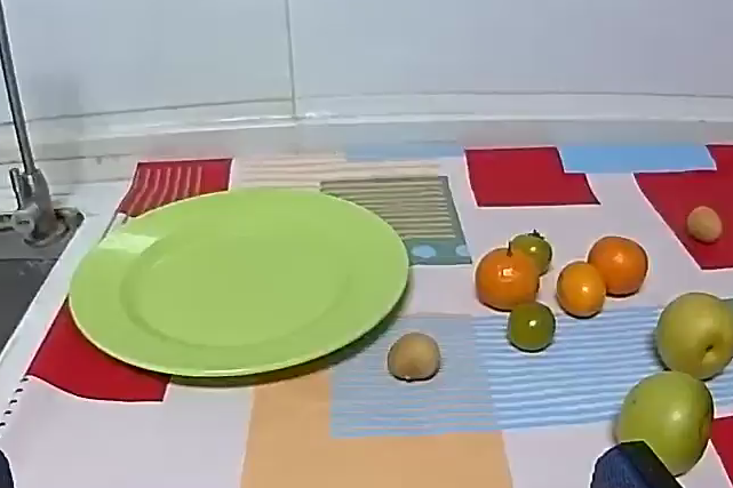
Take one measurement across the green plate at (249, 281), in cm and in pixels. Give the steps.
Actual span ≈ 22.1 cm
Edges: (71, 308), (407, 258)
Span in pixels = √((407 − 71)² + (308 − 258)²) = 340 px
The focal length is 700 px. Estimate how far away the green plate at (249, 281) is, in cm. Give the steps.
Depth = focal length × actual span / span in pixels = 700 × 22.1 / 340 = 45.5 cm
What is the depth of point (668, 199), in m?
0.545
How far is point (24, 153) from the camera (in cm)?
55.8
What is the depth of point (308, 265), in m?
0.484
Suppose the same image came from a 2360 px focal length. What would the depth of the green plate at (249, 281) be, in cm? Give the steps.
Depth = focal length × actual span / span in pixels = 2360 × 22.1 / 340 = 153.4 cm
